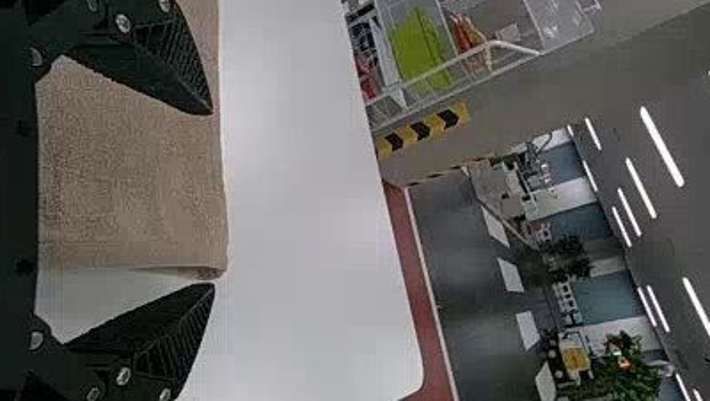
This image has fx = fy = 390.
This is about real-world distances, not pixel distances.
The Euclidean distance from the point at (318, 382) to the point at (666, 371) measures 457.6 inches.
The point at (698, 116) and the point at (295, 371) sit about 210.7 inches from each other.
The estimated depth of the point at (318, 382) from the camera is 14.6 inches.
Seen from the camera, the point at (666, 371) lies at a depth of 342.4 inches.
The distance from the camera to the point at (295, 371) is 13.7 inches.
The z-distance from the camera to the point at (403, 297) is 23.8 inches.
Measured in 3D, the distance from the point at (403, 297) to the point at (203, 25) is 17.9 inches.
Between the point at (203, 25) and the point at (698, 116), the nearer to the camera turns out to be the point at (203, 25).
